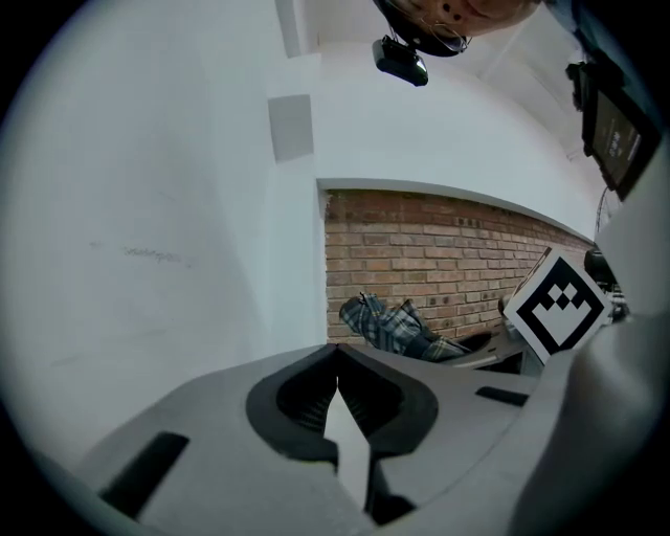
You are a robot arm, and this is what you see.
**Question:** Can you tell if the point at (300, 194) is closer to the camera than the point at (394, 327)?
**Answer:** No

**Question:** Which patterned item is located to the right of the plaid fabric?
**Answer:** A black-and-white square marker.

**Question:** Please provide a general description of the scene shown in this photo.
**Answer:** The photo is a wide, fisheye view of an indoor space with plain white walls and an exposed section of masonry. A grey gripper with a dark central opening occupies the lower part of the view, with plaid fabric and a black-and-white patterned marker beyond it. Part of a person's head is visible at the top edge, and a dark screen appears on the right.

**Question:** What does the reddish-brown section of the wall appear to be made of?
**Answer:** Brick.

